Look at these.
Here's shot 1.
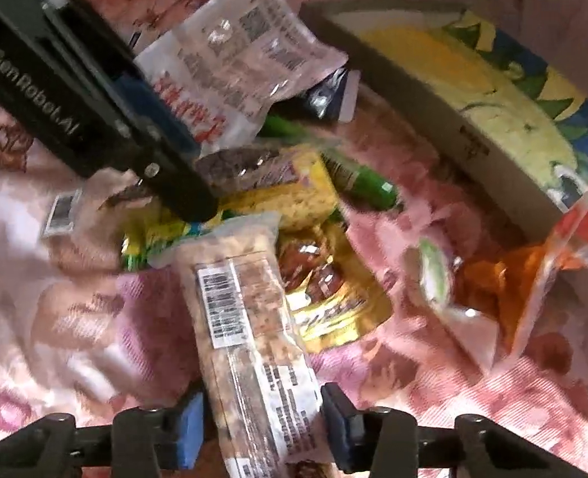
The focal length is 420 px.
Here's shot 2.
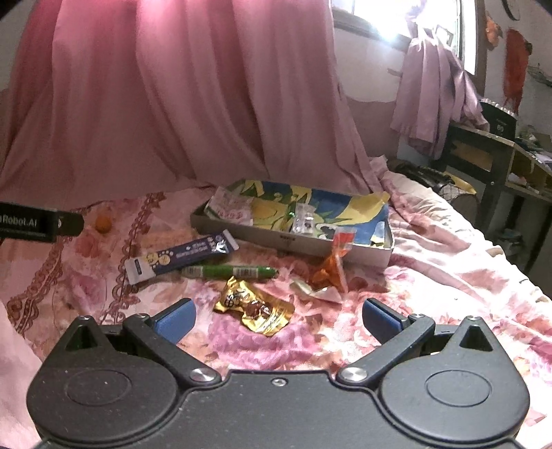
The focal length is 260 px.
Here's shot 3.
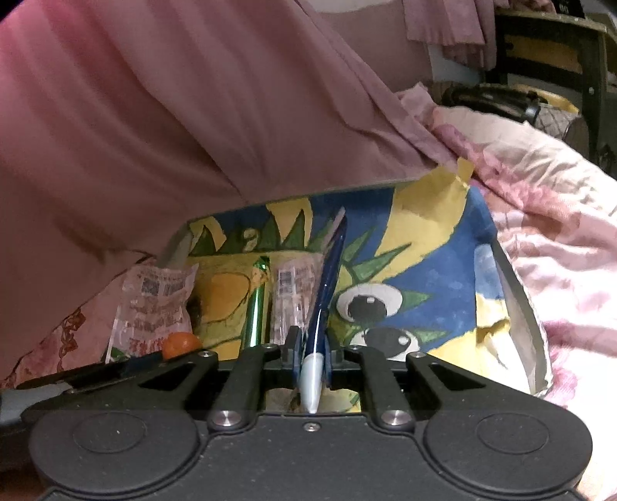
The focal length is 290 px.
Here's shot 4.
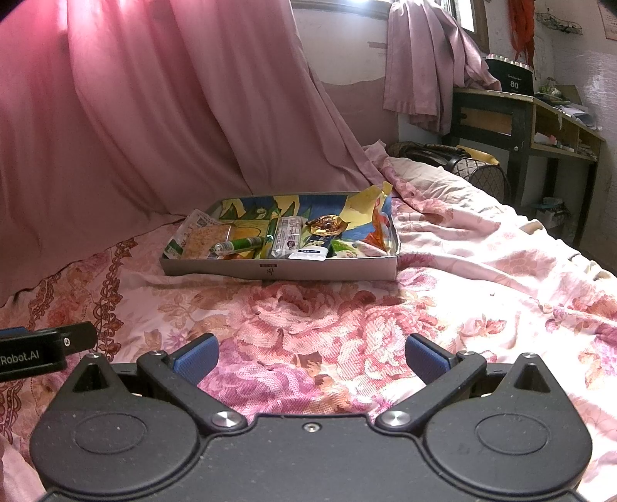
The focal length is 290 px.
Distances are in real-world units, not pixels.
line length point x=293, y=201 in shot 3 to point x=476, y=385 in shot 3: 30.2 cm
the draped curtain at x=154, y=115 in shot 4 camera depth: 51.8 cm
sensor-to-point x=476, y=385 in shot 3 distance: 6.7 cm
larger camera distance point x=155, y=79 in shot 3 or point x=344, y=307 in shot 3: point x=155, y=79 in shot 3
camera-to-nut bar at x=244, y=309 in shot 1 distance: 13.3 cm
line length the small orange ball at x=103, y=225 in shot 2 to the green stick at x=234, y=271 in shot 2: 29.2 cm
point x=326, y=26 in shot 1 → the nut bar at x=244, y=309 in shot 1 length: 24.3 cm
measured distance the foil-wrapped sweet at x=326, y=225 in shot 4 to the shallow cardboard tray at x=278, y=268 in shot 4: 14.6 cm
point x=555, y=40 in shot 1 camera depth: 45.1 cm
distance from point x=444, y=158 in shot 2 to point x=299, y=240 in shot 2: 87.3 cm
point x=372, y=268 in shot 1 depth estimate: 20.9 cm
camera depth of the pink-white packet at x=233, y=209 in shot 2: 51.2 cm
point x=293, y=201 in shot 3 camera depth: 33.9 cm
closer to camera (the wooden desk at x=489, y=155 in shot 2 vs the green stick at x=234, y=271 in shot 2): the green stick
